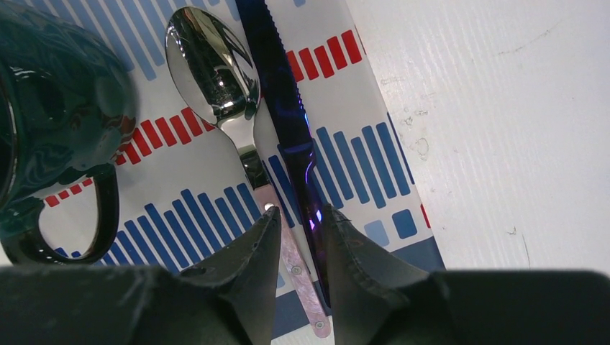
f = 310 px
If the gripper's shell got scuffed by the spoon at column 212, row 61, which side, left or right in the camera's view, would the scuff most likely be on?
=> left
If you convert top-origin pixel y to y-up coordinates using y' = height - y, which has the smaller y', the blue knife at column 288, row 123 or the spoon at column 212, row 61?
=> the blue knife
